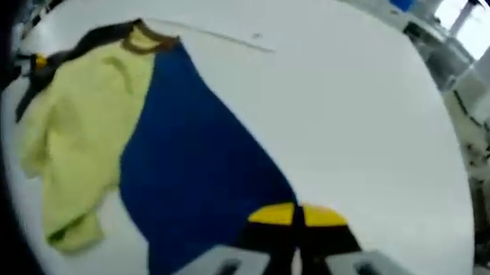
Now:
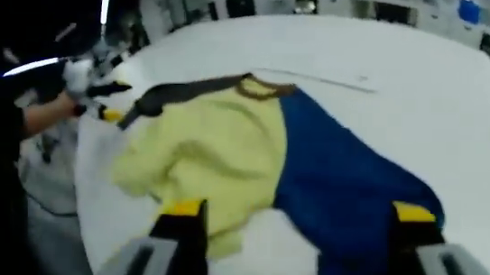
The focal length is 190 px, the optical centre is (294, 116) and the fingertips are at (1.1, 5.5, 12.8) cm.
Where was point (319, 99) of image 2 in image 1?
[195, 55]
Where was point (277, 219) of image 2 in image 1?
[118, 202]
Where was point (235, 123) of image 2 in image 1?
[106, 83]
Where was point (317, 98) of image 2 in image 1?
[193, 54]
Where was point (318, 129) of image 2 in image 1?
[182, 90]
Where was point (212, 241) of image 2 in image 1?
[68, 231]
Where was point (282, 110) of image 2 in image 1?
[154, 66]
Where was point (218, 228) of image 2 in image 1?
[71, 216]
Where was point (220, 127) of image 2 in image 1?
[92, 88]
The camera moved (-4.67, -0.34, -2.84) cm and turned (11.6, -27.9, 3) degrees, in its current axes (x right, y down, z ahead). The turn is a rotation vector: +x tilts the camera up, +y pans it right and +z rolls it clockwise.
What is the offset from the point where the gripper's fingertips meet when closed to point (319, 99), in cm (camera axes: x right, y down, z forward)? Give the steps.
In image 1: (195, 55)
Lens distortion: too large to triangulate
Depth by eye ≈ 32.1 cm
Right of the camera ≈ 4.4 cm
Down from the camera ≈ -2.9 cm
Offset = (right, down, depth) - fingertips = (4.4, -2.9, 32.1) - (1.1, 5.5, 12.8) = (3.3, -8.4, 19.3) cm
Would the fingertips close on that exact spot? no
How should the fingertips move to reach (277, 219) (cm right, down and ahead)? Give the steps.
In image 1: (118, 202)
Lens distortion: too large to triangulate
Depth by eye ≈ 17.2 cm
Right of the camera ≈ -1.7 cm
Down from the camera ≈ 10.5 cm
Offset = (right, down, depth) - fingertips = (-1.7, 10.5, 17.2) - (1.1, 5.5, 12.8) = (-2.8, 5.0, 4.4) cm
Would the fingertips close on that exact spot? no
